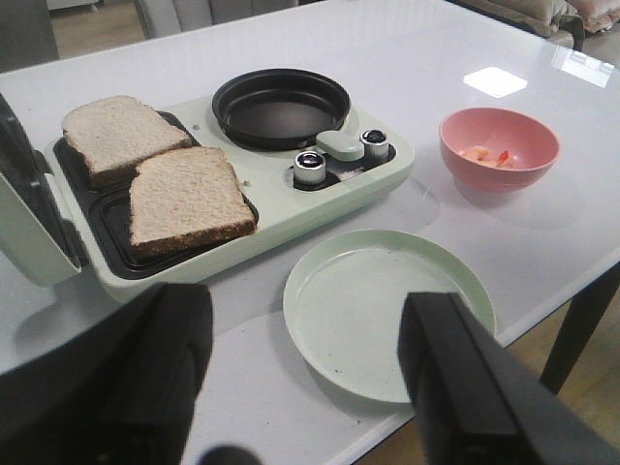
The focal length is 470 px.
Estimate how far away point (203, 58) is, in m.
0.837
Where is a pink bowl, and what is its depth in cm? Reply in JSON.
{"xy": [500, 130], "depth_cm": 61.0}
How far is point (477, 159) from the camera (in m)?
0.598
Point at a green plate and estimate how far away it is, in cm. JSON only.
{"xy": [347, 288], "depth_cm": 45.5}
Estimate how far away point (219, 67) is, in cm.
81.6
